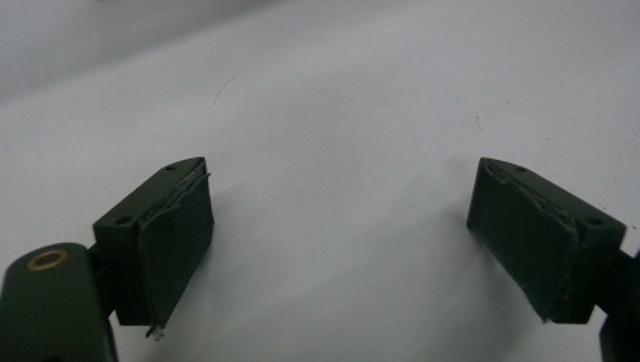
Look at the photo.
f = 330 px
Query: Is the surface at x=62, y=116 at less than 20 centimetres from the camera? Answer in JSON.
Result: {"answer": true}
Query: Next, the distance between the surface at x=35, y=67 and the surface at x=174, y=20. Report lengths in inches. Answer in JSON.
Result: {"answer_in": 2.3}
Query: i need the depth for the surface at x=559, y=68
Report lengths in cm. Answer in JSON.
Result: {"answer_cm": 13.5}
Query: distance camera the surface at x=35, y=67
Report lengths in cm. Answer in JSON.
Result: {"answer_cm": 13.0}
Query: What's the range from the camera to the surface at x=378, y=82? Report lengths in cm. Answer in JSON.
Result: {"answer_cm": 13.0}
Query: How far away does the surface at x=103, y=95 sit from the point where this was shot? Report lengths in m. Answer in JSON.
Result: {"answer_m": 0.125}
